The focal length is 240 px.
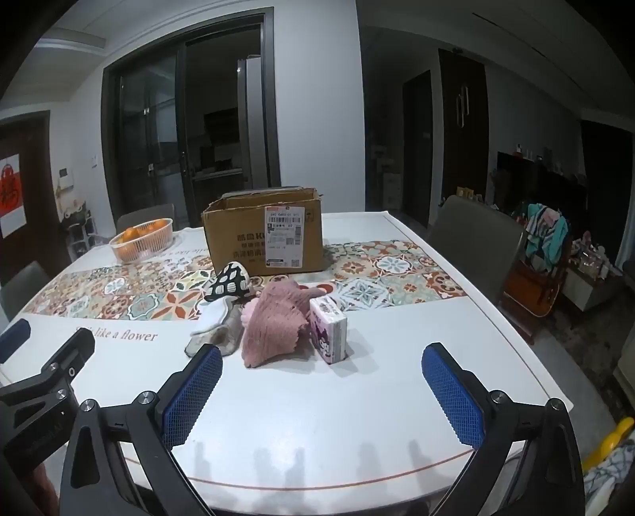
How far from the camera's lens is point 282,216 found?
43.7 cm

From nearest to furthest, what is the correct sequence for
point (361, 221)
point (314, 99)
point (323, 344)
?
point (323, 344)
point (361, 221)
point (314, 99)

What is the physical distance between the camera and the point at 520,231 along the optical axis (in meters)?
0.380

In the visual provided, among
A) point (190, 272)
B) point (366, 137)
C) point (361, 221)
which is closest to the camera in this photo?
point (190, 272)

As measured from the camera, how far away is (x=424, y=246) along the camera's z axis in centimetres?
59.4

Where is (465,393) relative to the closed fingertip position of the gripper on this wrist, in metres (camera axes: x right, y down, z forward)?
(0.049, 0.005, -0.063)

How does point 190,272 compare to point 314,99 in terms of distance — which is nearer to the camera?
point 190,272

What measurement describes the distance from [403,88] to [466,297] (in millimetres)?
3820

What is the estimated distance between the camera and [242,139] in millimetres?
1618

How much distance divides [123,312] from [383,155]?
12.659 ft

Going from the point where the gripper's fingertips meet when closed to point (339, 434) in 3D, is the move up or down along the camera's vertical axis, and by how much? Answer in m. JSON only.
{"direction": "down", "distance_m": 0.125}

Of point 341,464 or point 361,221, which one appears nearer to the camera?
point 341,464

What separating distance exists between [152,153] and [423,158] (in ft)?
9.941

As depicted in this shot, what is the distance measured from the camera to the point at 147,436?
44 mm

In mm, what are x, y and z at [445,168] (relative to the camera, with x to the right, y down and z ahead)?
(1366, -1157, 2260)

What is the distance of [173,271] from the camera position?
54.5cm

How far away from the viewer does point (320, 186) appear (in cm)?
161.0

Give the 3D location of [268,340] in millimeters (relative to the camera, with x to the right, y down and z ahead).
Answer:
(-63, 80, 280)

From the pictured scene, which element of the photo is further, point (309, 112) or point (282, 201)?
point (309, 112)

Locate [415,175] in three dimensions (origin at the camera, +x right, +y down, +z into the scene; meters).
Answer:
(1.336, -1.392, 3.091)

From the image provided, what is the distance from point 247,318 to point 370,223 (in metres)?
0.584

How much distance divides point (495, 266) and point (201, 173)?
4.023 m

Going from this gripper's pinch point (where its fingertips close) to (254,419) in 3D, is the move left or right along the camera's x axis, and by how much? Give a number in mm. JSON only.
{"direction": "left", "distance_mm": 73}

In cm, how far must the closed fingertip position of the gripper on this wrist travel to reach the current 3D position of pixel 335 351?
16.6

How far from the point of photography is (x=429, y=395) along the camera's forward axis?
9.37 inches

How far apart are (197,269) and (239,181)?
3225 mm

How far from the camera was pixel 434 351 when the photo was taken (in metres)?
0.096
